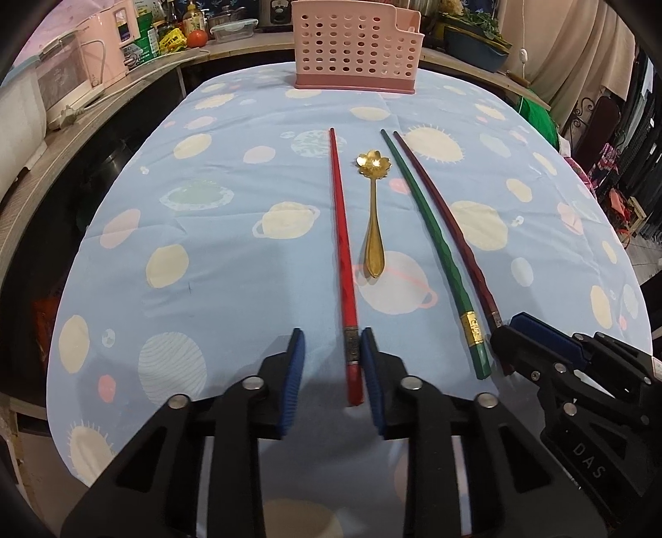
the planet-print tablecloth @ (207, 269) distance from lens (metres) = 0.146
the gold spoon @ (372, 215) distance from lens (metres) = 0.172
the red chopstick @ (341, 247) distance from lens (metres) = 0.154
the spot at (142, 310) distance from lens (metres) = 0.129
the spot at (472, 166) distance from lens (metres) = 0.211
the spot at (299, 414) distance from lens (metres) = 0.107
